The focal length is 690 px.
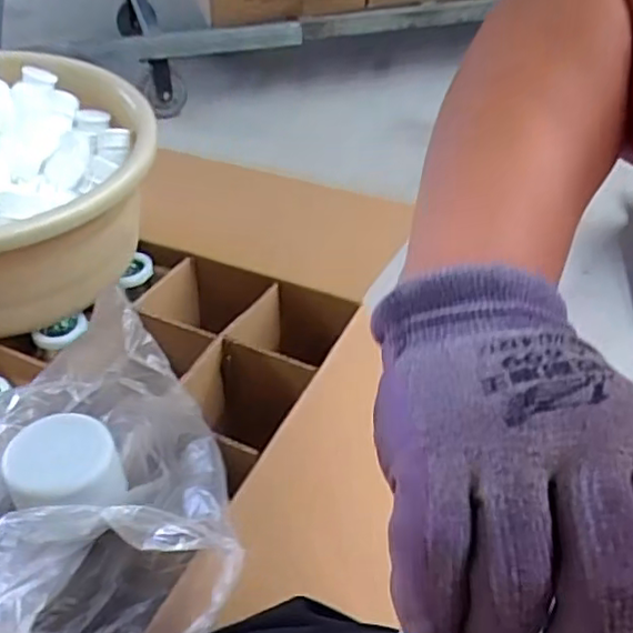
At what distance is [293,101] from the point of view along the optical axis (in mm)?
2182

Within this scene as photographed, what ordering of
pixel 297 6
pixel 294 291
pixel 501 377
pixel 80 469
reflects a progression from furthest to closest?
pixel 297 6
pixel 294 291
pixel 80 469
pixel 501 377

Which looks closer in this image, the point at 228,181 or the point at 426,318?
the point at 426,318

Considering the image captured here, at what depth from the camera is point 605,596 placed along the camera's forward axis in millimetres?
165

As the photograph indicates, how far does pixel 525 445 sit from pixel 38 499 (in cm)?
42.0

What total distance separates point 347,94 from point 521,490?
2.113m

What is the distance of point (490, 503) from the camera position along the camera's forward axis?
18.0 cm

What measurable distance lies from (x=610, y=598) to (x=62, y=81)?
0.864 metres

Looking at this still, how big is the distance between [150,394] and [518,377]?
475mm

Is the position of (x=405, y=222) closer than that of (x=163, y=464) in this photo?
No

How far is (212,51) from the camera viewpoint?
2.243m

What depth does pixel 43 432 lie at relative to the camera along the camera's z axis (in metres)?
0.546

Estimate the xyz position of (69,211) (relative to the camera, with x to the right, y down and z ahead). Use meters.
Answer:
(-0.224, -0.094, 0.629)

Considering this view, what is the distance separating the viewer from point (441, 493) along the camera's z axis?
0.182 meters

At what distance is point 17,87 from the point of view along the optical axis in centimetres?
81.5

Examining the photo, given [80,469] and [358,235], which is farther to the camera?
[358,235]

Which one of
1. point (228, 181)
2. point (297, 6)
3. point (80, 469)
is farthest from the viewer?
point (297, 6)

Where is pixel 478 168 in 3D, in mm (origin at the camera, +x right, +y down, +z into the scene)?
(71, -64, 312)

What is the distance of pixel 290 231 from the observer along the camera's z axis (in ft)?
3.271

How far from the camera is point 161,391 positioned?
0.628 m

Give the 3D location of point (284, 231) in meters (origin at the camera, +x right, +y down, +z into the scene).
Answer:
(-0.046, -0.119, 0.998)

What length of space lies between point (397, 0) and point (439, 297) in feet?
7.266

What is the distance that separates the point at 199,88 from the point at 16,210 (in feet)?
6.094
